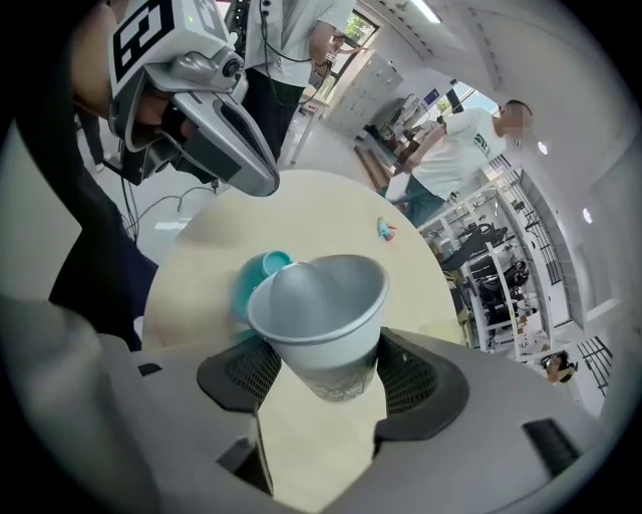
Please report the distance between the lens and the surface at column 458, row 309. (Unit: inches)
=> 48.1 in.
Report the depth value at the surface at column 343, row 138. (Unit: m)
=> 2.971 m.
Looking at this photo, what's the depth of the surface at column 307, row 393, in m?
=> 0.190 m.
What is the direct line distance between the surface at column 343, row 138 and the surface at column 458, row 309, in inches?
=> 151.6 in.
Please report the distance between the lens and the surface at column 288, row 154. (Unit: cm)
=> 179.6 cm.
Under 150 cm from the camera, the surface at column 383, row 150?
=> No.
